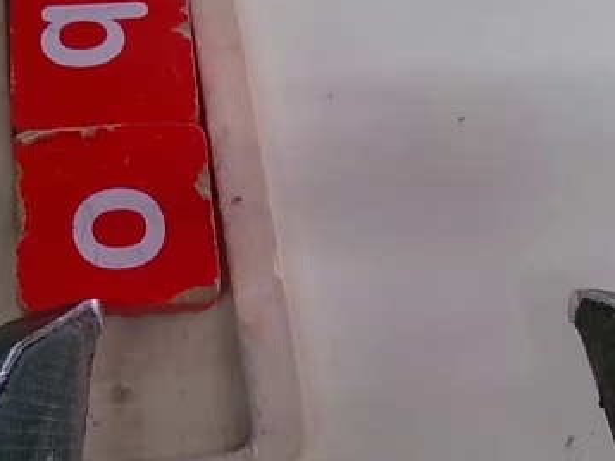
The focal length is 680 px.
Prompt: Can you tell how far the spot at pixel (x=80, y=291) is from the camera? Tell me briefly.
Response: About 10.3 cm.

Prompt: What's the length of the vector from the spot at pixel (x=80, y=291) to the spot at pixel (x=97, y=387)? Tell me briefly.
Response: Around 1.5 cm.

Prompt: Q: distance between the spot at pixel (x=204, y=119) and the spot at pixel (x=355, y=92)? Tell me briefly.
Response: Just about 3.1 cm.

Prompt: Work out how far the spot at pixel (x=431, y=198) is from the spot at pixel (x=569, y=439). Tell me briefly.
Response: roughly 4.9 cm

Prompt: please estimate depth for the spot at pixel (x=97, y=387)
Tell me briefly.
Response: Close to 10.4 cm.

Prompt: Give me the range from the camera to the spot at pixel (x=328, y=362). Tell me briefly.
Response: About 11.5 cm from the camera.

